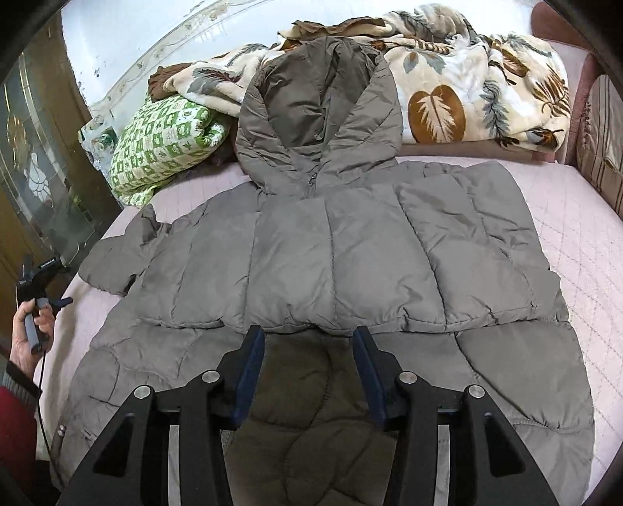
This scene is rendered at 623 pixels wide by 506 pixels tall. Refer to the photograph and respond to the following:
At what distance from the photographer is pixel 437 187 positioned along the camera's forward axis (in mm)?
202

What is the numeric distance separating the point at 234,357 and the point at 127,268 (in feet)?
0.983

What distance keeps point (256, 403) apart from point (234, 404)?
8.8 centimetres

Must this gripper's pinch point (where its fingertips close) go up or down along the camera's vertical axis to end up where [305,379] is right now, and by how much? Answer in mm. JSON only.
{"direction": "down", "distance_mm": 36}

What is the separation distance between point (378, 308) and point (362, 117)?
0.288 meters

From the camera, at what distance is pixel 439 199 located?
0.625 ft

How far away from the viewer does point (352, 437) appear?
0.109 metres

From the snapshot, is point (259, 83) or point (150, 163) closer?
point (259, 83)

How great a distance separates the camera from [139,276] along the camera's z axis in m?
0.274

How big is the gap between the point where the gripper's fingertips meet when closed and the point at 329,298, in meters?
0.034

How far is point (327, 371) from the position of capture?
0.478 feet

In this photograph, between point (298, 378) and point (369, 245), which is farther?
point (369, 245)

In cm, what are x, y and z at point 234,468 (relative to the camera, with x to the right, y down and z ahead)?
(-4.5, 12.5, 10.5)

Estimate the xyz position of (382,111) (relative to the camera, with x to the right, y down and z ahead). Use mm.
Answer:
(110, -230, 286)

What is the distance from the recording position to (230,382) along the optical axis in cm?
7.3

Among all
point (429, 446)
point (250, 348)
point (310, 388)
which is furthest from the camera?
point (310, 388)

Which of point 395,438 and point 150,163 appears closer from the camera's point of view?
point 395,438

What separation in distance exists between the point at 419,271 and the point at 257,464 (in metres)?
0.162

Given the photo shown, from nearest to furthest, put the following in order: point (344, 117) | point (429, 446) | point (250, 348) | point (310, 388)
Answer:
point (429, 446)
point (250, 348)
point (310, 388)
point (344, 117)

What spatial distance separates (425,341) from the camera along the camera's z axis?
0.441 ft

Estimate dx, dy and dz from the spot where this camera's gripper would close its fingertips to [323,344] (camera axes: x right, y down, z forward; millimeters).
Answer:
(10, 16, 30)

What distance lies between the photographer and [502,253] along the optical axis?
5.38 inches

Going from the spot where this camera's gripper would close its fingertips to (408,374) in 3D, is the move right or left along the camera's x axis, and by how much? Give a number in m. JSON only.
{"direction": "right", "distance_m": 0.034}

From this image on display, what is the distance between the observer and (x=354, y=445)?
0.104 m

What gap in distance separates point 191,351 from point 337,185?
0.831 ft

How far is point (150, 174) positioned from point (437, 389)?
71.9cm

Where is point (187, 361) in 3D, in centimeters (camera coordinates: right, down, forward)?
(-9.9, 7.8, 17.1)
